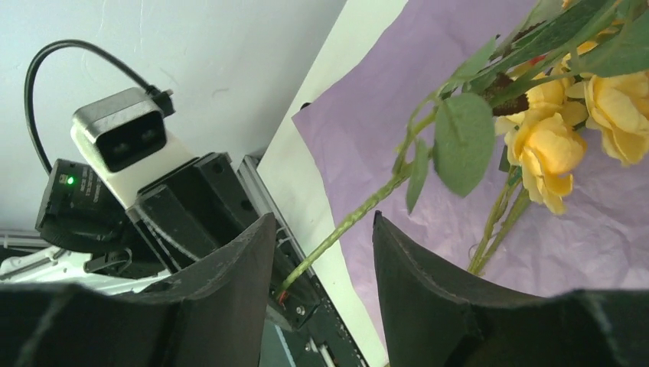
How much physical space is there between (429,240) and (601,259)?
157 millimetres

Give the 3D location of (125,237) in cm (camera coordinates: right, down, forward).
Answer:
(-18.0, 4.8, 29.1)

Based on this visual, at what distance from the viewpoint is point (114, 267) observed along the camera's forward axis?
0.323 m

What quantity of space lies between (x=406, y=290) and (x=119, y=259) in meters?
0.313

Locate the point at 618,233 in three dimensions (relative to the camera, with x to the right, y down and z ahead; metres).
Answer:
(0.230, 0.039, 0.257)

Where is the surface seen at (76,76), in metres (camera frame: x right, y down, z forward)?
(-0.407, -0.175, 0.529)

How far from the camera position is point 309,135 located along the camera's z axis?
22.12 inches

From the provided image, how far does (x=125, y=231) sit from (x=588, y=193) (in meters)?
0.401

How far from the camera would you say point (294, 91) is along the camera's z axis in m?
0.718

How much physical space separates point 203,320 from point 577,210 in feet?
1.068

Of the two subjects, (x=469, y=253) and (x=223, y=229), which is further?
(x=469, y=253)

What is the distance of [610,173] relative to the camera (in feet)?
0.887

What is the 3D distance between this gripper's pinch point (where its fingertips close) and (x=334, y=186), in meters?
0.349

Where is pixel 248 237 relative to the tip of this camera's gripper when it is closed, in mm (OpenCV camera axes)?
(-25, 1, -37)

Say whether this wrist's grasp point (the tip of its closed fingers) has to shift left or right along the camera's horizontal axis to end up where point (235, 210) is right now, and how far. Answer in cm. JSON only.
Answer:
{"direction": "left", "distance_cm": 6.1}

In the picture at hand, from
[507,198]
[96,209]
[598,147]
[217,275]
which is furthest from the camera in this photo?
[507,198]

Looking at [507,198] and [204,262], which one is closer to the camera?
[204,262]

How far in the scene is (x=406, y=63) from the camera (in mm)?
455

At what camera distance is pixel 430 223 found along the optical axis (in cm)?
38.3

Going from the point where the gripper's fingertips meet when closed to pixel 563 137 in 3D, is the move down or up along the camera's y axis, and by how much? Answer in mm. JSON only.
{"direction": "up", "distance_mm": 45}

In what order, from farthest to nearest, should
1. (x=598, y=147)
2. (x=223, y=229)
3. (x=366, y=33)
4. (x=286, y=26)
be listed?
(x=286, y=26) → (x=366, y=33) → (x=598, y=147) → (x=223, y=229)

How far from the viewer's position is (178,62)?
1.921 ft

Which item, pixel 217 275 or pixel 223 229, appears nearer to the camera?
pixel 217 275

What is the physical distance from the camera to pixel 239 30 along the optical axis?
1.963 feet

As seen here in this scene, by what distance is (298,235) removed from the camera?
56.8cm

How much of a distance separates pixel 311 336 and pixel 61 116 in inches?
21.67

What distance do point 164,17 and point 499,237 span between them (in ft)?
1.919
